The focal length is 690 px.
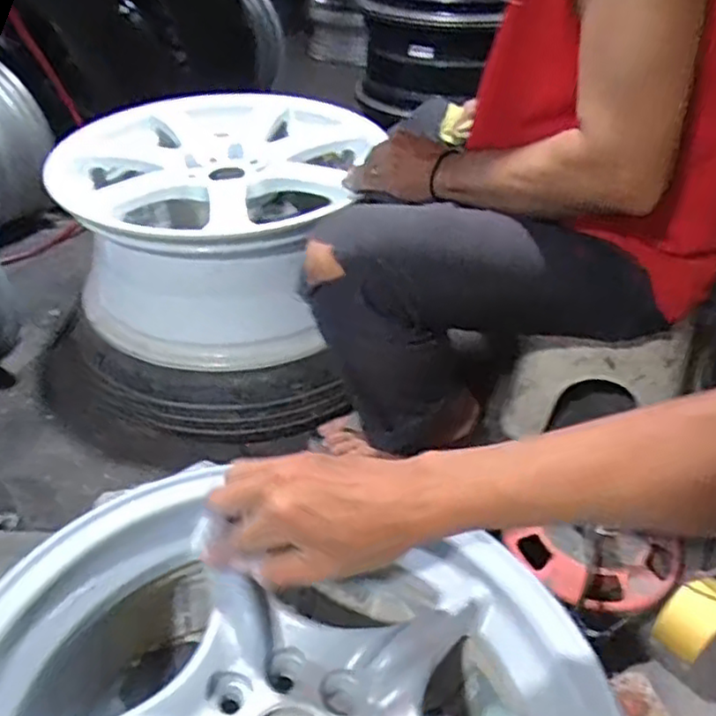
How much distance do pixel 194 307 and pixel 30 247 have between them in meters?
0.688

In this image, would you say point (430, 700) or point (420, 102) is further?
point (420, 102)

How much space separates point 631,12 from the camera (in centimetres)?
60.5

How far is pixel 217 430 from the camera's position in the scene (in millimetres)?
985

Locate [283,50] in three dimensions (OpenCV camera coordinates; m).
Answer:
(-0.203, -0.836, 1.871)

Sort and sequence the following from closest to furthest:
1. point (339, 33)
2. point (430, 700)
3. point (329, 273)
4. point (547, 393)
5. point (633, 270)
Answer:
point (430, 700)
point (329, 273)
point (633, 270)
point (547, 393)
point (339, 33)

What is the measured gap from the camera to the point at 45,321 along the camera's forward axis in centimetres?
120.8

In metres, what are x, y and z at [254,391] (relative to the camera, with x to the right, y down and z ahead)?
(-0.144, 0.046, 0.960)

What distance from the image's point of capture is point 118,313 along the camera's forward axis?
96.4 cm

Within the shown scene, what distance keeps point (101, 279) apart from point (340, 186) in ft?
1.245

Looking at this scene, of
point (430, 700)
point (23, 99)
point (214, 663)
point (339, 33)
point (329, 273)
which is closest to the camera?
point (214, 663)

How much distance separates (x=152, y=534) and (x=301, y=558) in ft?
0.447

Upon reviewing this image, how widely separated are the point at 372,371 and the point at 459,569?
278 millimetres

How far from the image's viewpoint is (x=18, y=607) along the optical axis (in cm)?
43.2

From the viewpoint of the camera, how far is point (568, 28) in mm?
669

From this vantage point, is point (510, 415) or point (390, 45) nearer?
point (510, 415)

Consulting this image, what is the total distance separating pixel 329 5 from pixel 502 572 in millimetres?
1902

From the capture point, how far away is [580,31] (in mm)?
658

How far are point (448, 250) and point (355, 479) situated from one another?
31.8 centimetres

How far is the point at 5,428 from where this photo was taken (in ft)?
3.390

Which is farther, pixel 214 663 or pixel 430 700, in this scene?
pixel 430 700

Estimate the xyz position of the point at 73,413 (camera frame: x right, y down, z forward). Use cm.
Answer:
(-45.1, 8.9, 109.0)

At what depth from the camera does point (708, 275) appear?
31.00 inches
